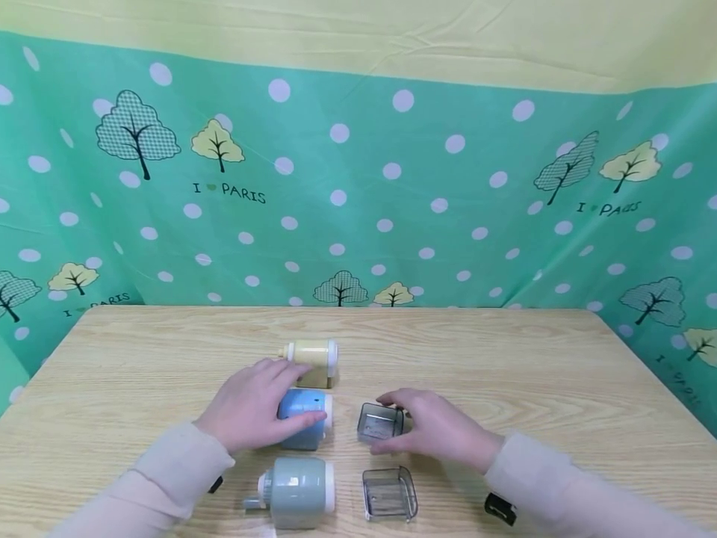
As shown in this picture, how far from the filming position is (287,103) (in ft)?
1.41

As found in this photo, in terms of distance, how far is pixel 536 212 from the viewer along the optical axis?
587mm

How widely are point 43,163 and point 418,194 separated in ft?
1.85

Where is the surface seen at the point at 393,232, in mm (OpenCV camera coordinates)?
(57, -66, 585)

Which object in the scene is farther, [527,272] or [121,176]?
[527,272]

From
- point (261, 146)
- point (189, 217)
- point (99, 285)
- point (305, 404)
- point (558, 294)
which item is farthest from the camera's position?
point (558, 294)

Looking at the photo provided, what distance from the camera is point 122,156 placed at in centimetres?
45.5

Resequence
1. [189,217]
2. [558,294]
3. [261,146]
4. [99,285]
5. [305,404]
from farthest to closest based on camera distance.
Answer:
1. [558,294]
2. [99,285]
3. [189,217]
4. [261,146]
5. [305,404]

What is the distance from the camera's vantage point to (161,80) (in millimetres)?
416

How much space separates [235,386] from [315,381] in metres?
0.16

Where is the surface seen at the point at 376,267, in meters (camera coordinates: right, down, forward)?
(0.031, -0.002, 0.631)

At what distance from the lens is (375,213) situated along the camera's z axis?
1.826 feet

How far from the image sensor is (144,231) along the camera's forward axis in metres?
0.54

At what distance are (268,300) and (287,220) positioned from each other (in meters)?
0.21

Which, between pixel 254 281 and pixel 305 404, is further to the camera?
pixel 254 281

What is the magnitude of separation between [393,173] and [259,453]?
457 millimetres

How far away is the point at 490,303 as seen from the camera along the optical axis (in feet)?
2.36

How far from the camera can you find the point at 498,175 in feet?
1.73

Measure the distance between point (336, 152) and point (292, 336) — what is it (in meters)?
0.35

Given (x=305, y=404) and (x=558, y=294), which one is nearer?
(x=305, y=404)

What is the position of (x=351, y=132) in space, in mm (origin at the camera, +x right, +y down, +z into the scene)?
(-11, -204, 473)

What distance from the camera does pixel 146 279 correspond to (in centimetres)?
60.5

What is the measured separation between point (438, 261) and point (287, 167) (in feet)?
1.06
